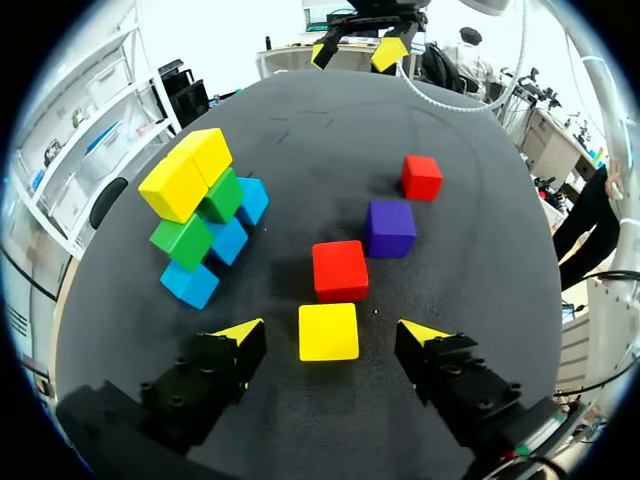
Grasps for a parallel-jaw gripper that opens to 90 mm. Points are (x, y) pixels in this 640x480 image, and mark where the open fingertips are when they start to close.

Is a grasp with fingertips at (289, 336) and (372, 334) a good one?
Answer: Yes

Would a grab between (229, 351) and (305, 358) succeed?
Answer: No

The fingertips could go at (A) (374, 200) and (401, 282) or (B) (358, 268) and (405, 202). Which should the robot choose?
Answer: A

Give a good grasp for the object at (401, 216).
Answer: [[364, 210], [410, 267]]

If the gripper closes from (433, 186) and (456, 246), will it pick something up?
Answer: No

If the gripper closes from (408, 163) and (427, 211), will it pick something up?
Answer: Yes

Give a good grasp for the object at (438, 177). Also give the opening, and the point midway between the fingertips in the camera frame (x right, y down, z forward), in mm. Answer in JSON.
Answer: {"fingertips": [[401, 163], [418, 209]], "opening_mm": 66, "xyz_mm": [77, -59, 187]}

